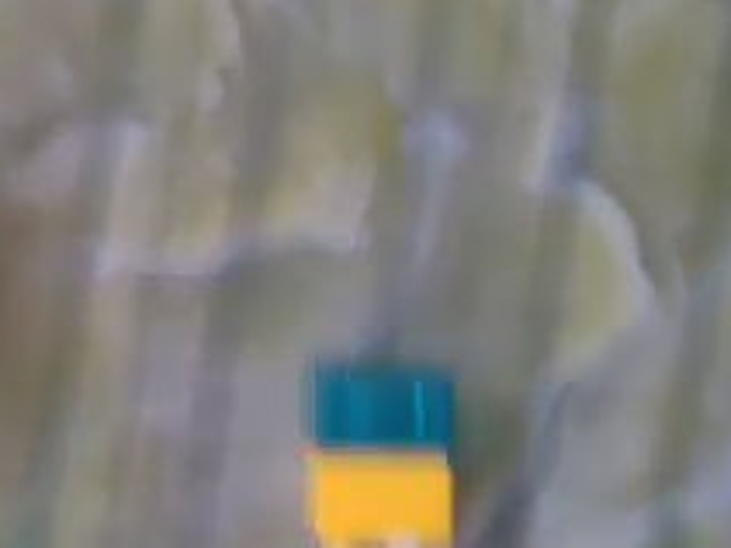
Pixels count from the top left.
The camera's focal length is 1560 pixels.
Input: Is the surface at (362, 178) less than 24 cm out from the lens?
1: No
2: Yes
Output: 1
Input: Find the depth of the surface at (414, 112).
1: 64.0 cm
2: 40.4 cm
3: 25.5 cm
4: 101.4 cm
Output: 2
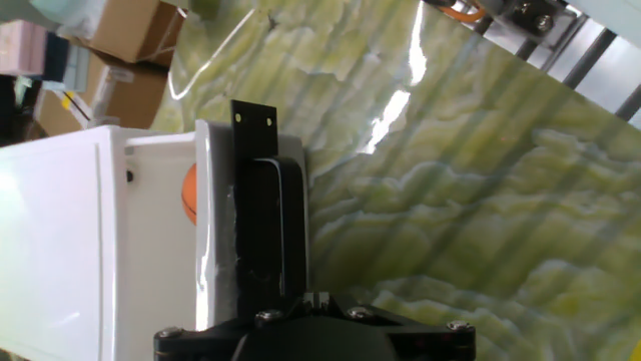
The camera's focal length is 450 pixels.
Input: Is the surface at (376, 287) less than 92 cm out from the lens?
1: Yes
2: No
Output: 1
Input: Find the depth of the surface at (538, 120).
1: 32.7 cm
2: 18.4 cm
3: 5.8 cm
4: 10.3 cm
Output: 1
